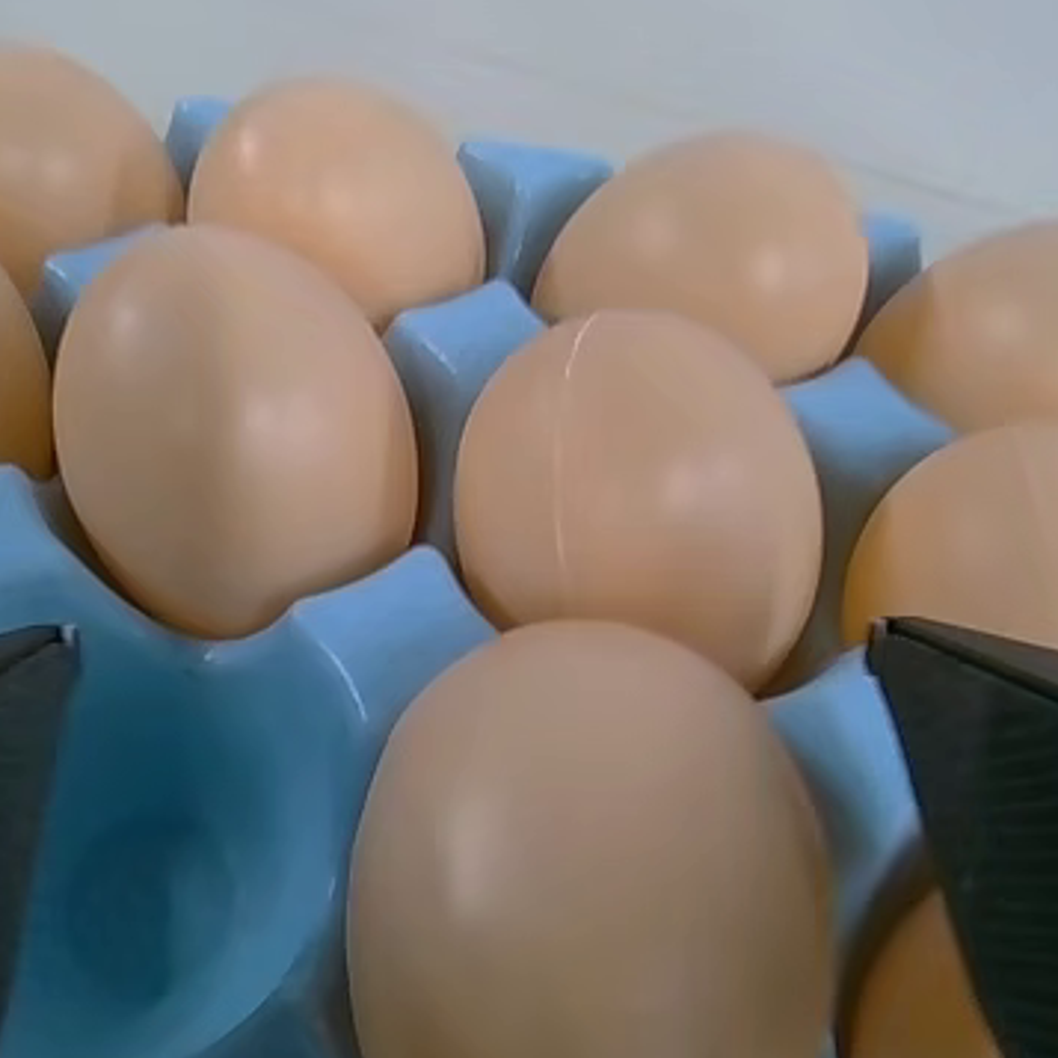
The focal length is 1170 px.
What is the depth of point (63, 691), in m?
0.096
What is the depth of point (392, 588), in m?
0.115
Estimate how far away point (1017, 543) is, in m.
0.118
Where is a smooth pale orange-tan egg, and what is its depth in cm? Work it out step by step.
Location: (591, 881)
Endpoints: (348, 942), (828, 942)
Apparent size = 828 − 348 = 480 px
True size ≈ 3.8 cm
Distance from the camera = focal length × true size ÷ apparent size = 1170 × 3.8 ÷ 480 = 9.3 cm
